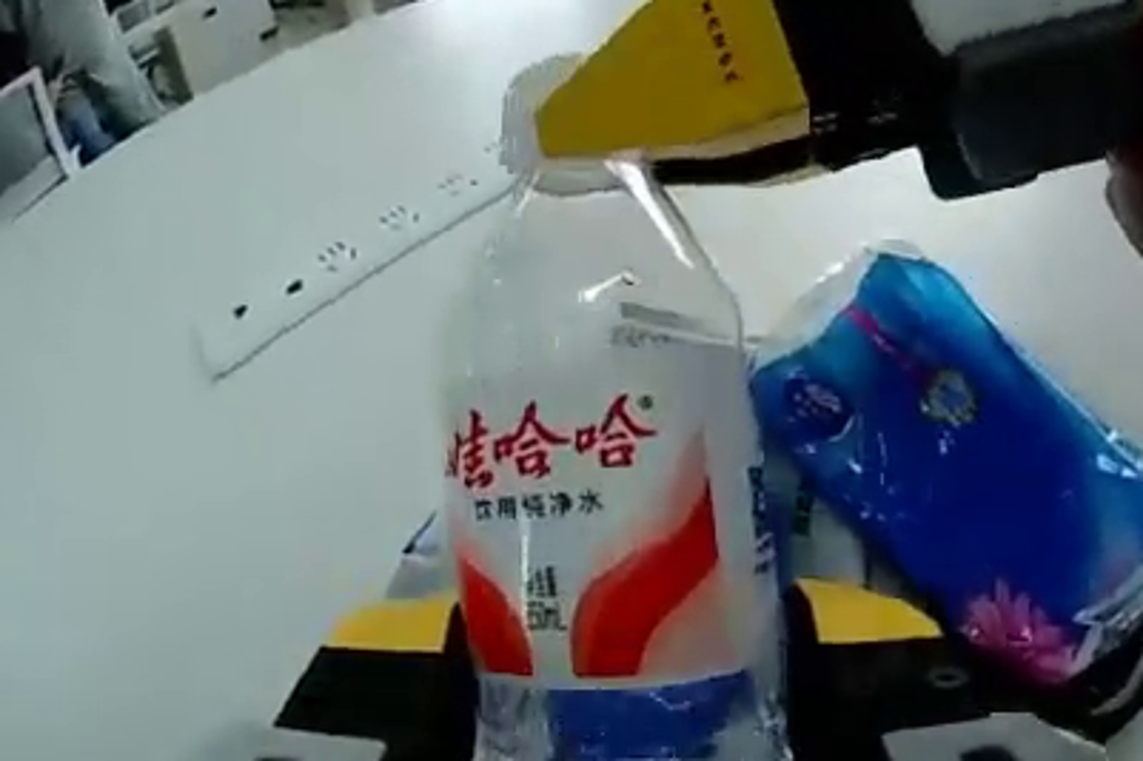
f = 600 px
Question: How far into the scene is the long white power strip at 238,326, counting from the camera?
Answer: 0.266 m

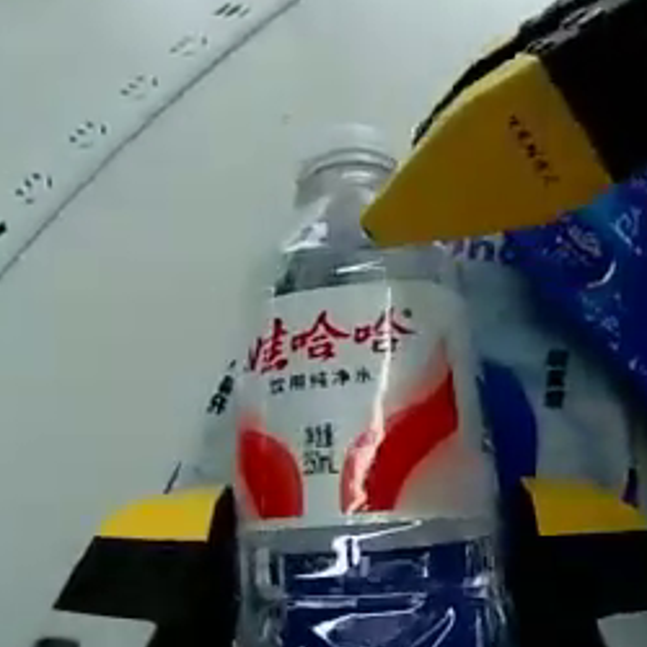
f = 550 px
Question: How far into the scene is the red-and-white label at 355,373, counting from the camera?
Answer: 0.099 m

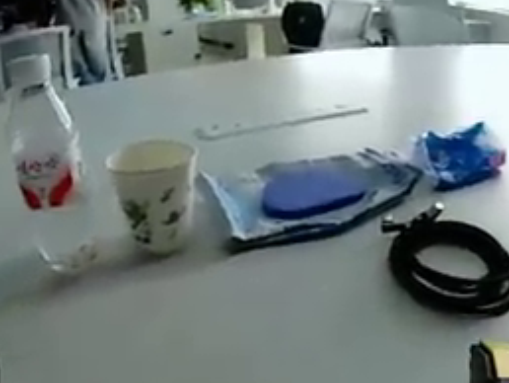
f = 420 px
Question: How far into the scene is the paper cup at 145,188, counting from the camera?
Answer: 0.314 m

